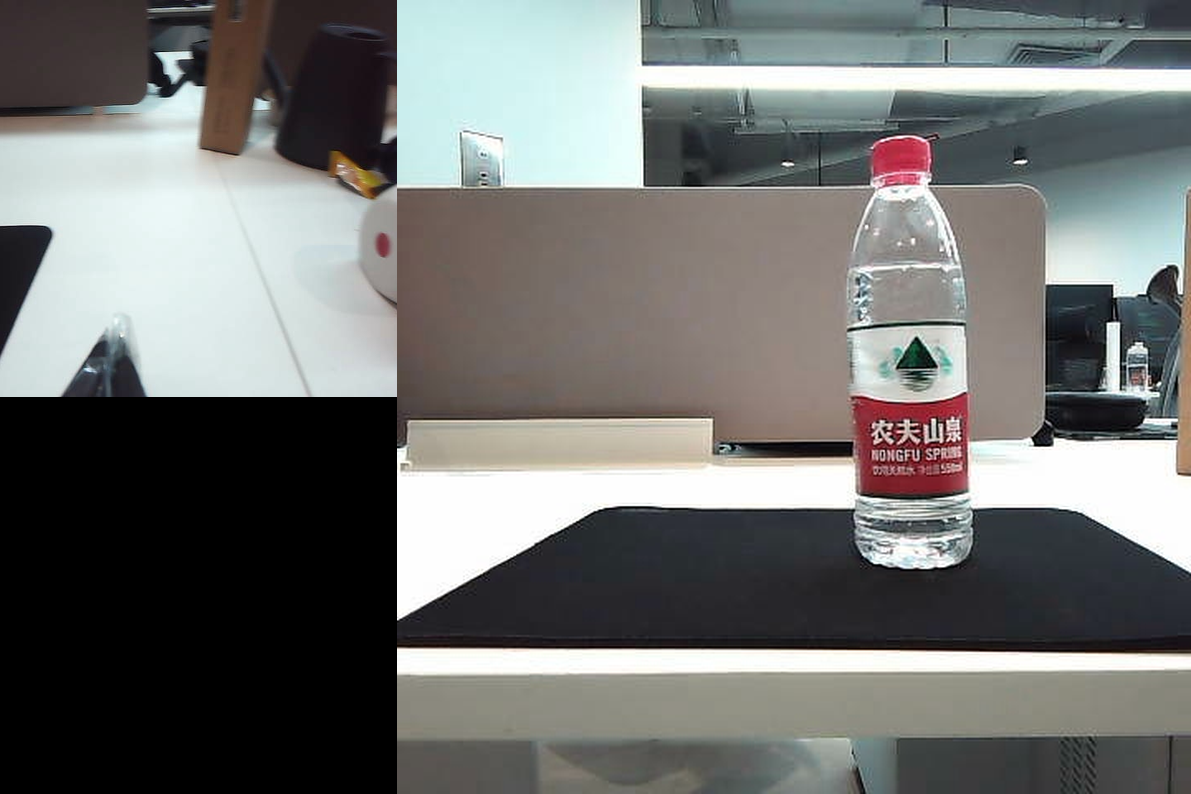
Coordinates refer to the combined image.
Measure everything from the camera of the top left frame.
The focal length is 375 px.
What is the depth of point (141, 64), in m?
0.69
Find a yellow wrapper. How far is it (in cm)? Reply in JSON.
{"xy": [356, 173], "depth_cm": 46.7}
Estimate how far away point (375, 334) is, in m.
0.28
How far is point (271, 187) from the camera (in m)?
0.48
